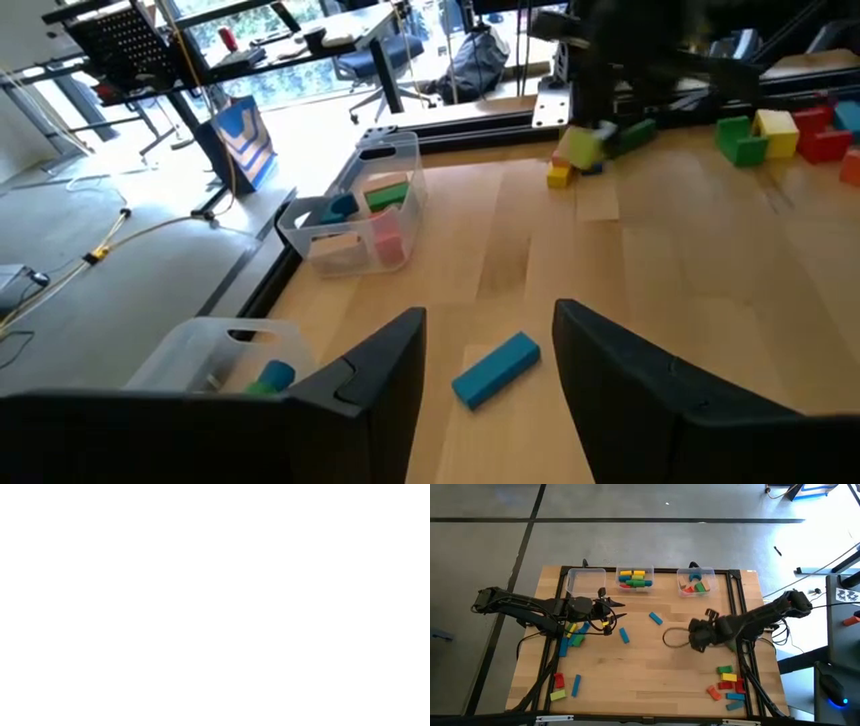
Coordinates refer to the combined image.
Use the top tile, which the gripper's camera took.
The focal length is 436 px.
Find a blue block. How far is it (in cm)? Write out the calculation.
Position in the image: (496, 370)
Edge pixels: (458, 398), (533, 342)
Size in the image = √((533 − 458)² + (398 − 342)²) = 94 px
True size ≈ 7.8 cm
Depth = focal length × true size / size in the image = 436 × 7.8 / 94 = 36.2 cm
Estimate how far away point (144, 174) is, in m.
3.519
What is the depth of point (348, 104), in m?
3.466
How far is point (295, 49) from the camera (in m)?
2.010
